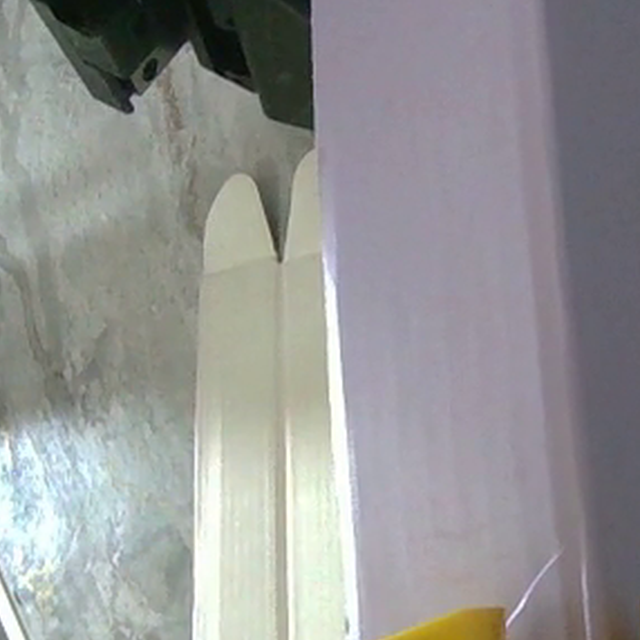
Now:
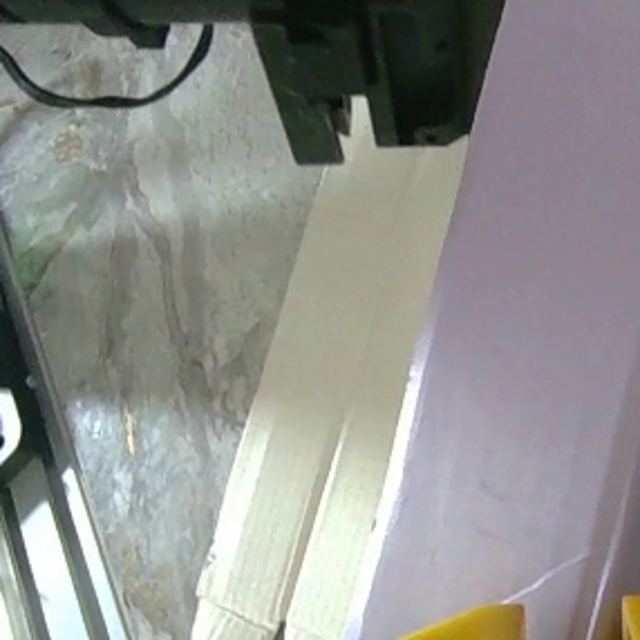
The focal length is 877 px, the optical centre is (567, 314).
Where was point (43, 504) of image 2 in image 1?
out of view
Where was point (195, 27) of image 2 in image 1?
[32, 82]
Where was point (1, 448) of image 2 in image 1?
out of view
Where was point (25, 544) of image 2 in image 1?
out of view
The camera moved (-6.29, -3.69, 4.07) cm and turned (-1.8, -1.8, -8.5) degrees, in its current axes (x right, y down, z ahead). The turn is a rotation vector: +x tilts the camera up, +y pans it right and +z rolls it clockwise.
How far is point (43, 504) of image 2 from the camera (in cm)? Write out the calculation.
Same point in image 1: out of view, so can't triangulate
Depth by eye ≈ 36.3 cm
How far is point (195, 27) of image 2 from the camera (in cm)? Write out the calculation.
Same point in image 1: (32, 82)
Lens distortion: too large to triangulate
Depth by eye ≈ 39.3 cm
